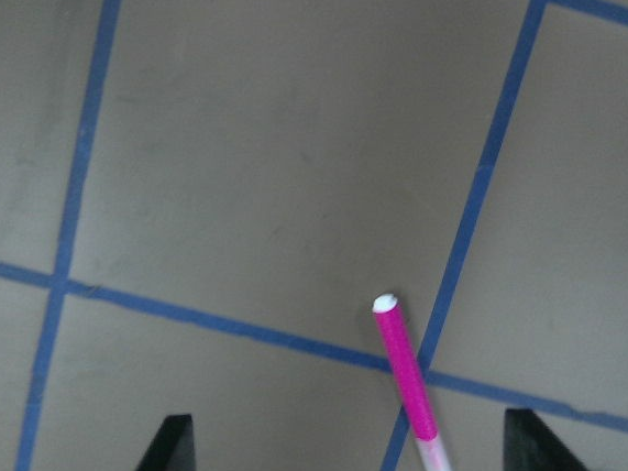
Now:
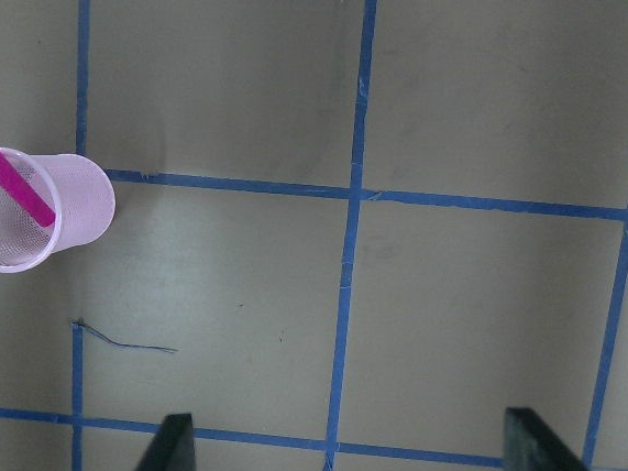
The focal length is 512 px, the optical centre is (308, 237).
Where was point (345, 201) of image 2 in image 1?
[46, 292]
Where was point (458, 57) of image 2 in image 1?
[220, 125]
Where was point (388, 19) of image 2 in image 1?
[130, 52]
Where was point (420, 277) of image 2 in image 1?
[138, 408]
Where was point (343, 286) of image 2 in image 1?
[32, 402]
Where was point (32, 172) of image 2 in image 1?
out of view
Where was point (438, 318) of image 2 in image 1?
hidden
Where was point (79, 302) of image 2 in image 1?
out of view
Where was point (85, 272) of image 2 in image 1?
out of view
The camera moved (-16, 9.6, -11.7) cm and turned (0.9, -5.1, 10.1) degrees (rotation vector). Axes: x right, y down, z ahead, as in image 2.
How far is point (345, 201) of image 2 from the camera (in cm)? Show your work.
Match in image 1: (46, 292)
Lens distortion: small
Corrected for the turn = (46, 292) rotated by (-0.9, 5.1, -10.1) degrees = (114, 337)
Parallax in x = 114 - 345 = -231 px
Pixels from centre = 114 - 308 = -194 px
Depth = (focal length · move right - pixels from centre · move ahead) / parallax = (512 · (-16) - (-194) · (-11.7)) / (-231) = (-8192 - 2269.8) / (-231) = -10461.8 / (-231) = 45.3 cm
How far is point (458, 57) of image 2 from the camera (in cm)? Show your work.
Match in image 1: (220, 125)
Lens distortion: small
Corrected for the turn = (220, 125) rotated by (-0.9, 5.1, -10.1) degrees = (249, 148)
Parallax in x = 249 - 458 = -209 px
Pixels from centre = 249 - 308 = -59 px
Depth = (focal length · move right - pixels from centre · move ahead) / parallax = (512 · (-16) - (-59) · (-11.7)) / (-209) = (-8192 - 690.3) / (-209) = -8882.3 / (-209) = 42.5 cm
